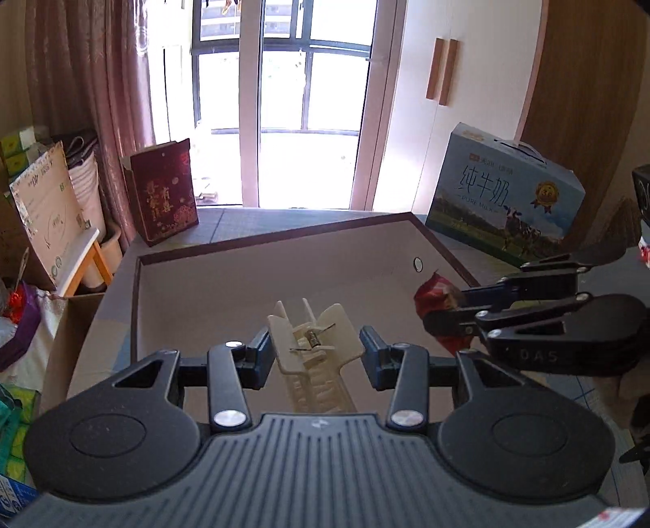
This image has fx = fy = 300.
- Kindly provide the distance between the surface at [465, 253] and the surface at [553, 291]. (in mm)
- about 399 millimeters
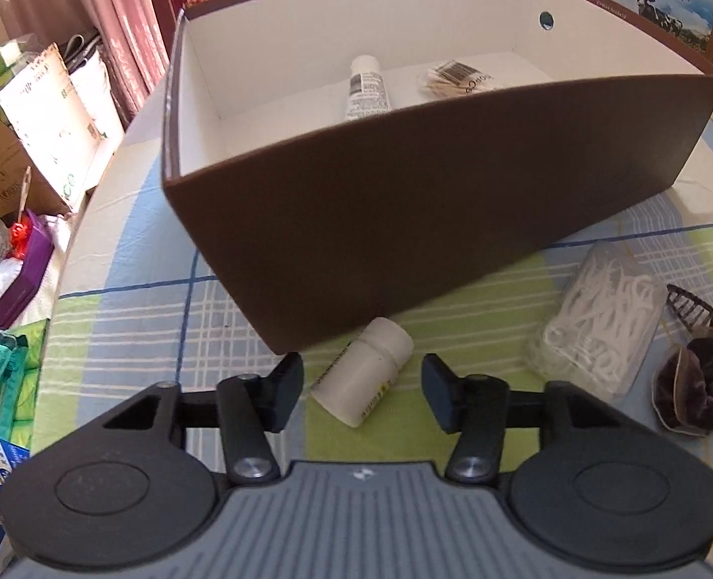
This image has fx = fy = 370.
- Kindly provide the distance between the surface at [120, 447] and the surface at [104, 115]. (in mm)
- about 1427 millimeters
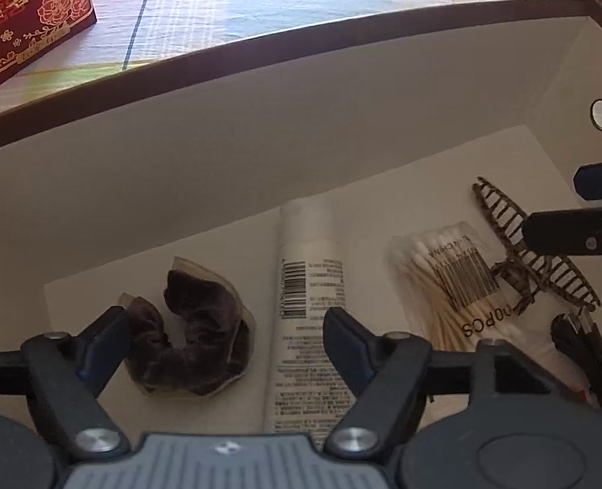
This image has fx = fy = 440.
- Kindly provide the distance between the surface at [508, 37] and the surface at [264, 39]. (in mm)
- about 130 millimeters
